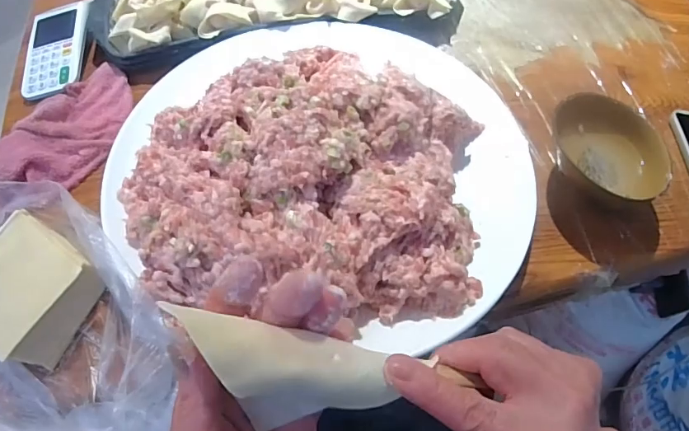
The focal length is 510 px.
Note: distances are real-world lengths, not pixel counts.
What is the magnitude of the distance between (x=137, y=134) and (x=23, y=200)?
116 millimetres

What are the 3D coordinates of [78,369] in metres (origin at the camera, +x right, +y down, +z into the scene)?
(-0.203, 0.109, 0.335)

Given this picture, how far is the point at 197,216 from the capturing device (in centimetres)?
33.2

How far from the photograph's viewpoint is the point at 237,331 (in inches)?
7.42

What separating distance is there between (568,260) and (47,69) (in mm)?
571

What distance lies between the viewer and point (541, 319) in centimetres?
87.6

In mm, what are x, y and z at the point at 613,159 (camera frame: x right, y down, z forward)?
(247, -63, 423)

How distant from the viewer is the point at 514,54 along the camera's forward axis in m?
0.535

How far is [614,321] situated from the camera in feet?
2.683

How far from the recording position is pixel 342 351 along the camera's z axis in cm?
20.3

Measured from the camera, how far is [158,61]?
1.627 feet

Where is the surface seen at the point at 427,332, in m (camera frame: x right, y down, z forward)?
(0.057, 0.078, 0.334)

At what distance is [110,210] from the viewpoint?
38.2 centimetres

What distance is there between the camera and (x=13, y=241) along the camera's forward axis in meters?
0.343

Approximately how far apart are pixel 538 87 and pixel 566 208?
0.509ft
